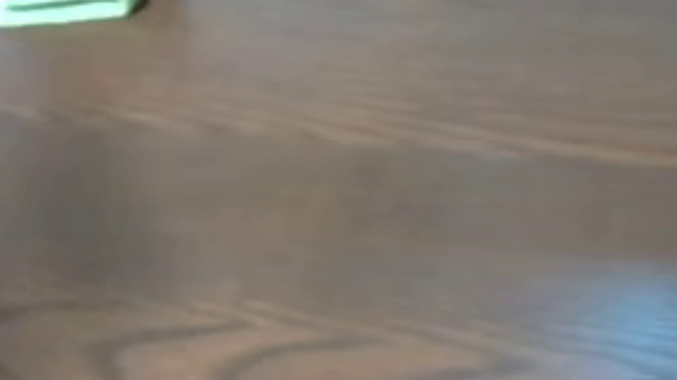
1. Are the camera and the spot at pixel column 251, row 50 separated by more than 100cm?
No
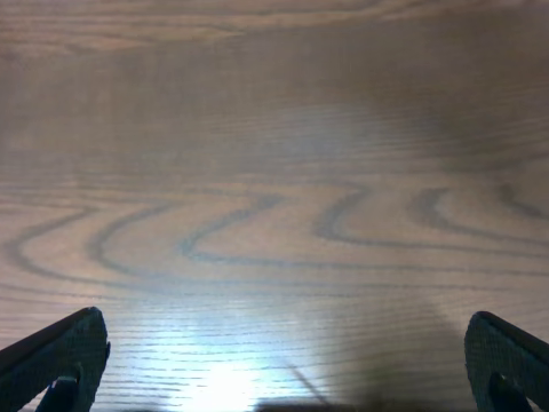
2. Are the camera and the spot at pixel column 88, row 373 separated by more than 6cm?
Yes
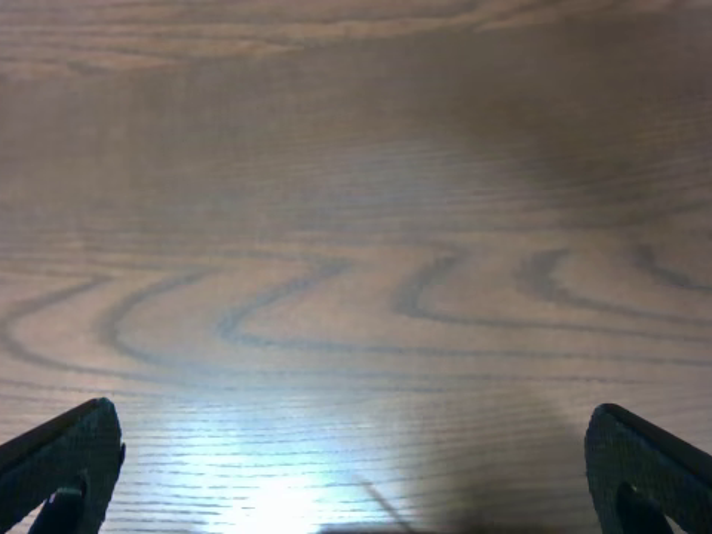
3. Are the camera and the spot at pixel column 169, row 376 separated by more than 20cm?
Yes
